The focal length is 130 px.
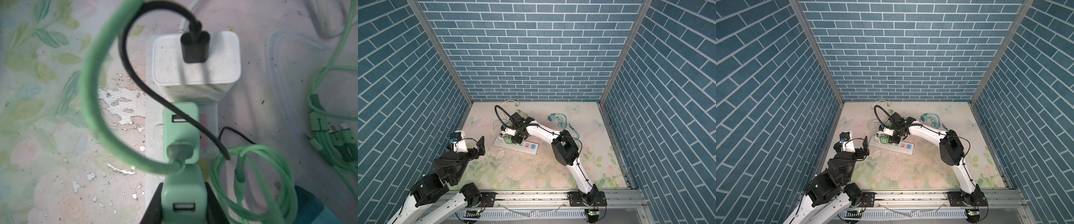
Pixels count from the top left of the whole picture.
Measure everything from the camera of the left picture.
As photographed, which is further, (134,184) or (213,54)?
(134,184)

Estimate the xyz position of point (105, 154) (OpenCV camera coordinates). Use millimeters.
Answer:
(-102, 47, 168)

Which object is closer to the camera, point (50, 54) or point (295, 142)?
point (295, 142)

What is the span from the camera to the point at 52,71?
0.586 feet

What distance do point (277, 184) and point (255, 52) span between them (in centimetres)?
15.5

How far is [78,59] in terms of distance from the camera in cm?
17.7

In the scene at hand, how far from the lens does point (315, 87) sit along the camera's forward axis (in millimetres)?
151

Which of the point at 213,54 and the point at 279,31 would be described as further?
the point at 279,31

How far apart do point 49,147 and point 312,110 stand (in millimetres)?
345

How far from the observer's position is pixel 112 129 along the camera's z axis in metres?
0.169

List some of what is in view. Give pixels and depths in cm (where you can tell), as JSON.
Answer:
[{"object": "green multi-head cable", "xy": [329, 135]}, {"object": "white charger", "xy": [220, 61], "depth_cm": 7.5}]

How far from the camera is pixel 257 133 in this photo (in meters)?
0.157

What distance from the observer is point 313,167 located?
15.1cm

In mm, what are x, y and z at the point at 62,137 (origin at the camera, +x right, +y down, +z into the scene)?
(-165, 26, 173)

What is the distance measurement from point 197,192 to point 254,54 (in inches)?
6.68

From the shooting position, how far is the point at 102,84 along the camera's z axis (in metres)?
0.173

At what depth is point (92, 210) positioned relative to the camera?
6.51 inches

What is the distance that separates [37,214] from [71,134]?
10.9 cm
